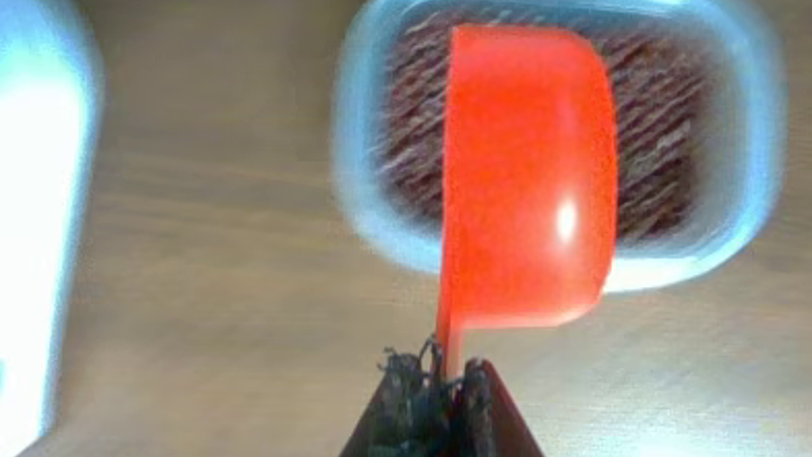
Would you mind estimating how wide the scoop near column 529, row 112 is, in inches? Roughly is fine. 1 in
